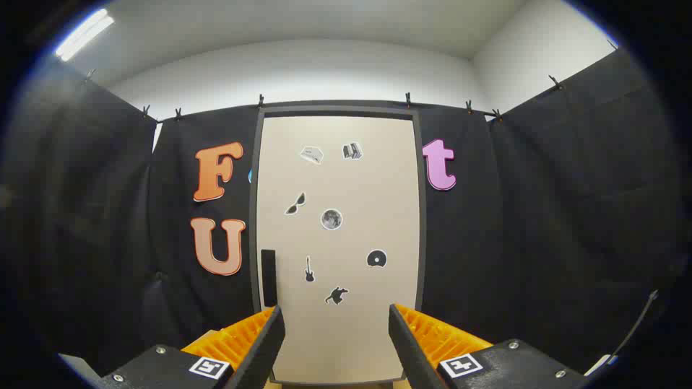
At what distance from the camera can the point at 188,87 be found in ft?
5.13

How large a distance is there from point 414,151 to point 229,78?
1.89 metres

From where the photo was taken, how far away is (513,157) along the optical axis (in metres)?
1.01

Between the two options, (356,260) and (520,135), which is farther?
(520,135)

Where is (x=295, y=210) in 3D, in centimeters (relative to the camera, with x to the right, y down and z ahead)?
(-10.0, 3.6, 46.2)

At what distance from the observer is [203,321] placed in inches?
33.74

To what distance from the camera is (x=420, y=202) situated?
0.48 m

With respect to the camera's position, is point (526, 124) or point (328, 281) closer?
point (328, 281)

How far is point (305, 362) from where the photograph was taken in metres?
0.41

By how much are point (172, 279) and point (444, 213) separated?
1.36 meters

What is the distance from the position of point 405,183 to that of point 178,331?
4.186ft

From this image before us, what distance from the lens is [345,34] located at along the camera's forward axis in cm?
173.3

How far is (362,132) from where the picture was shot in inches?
19.81

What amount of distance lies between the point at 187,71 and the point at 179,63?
0.32 m

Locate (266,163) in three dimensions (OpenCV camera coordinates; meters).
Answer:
(-0.167, -0.077, 0.476)

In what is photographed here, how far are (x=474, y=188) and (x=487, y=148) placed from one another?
28.9 centimetres

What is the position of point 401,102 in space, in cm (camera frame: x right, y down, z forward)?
(29.8, -56.5, 114.6)

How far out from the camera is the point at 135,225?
78.6 cm

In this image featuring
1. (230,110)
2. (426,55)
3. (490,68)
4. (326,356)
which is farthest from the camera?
(426,55)

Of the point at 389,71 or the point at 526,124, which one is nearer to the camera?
the point at 526,124

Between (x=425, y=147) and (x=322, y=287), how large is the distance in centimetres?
89.9

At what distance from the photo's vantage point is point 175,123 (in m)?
1.08

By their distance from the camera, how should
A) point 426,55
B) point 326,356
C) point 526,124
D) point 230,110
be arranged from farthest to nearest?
point 426,55 > point 230,110 > point 526,124 > point 326,356
